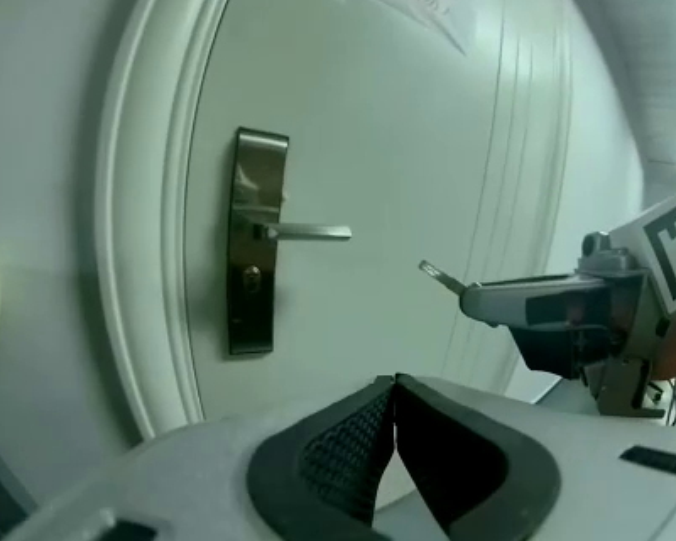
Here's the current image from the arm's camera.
Need depth of the spot at <337, 156> from the camera. Use metres. Tell me briefly.
=> The camera is 0.374 metres from the spot at <337, 156>.
Checking: how far is the spot at <599, 119> from the spot at <588, 176>, in metres? Tell me briefly.
=> My estimate is 0.351 metres.
Tell me the distance between the camera and the spot at <234, 142>. Use metres. Tell me briefly.
=> It's about 0.316 metres away.
between the spot at <406, 171> and the spot at <599, 119> which is further from camera
Tell me briefly.
=> I'd go with the spot at <599, 119>.
Work out which of the spot at <271, 90> and the spot at <443, 44> is closer to the camera. Tell me briefly.
=> the spot at <271, 90>
What depth would a depth sensor at the camera report for the spot at <588, 176>, in metres? Tell me briefly.
=> Roughly 0.755 metres.
Let me check the distance from the spot at <406, 171> to the spot at <337, 156>. Use metres. Tell me briefly.
=> About 0.137 metres, straight-line.
Roughly how far is the spot at <234, 142> from the spot at <443, 44> in the actual scene, in metres? Tell me briefly.
=> Around 0.442 metres.
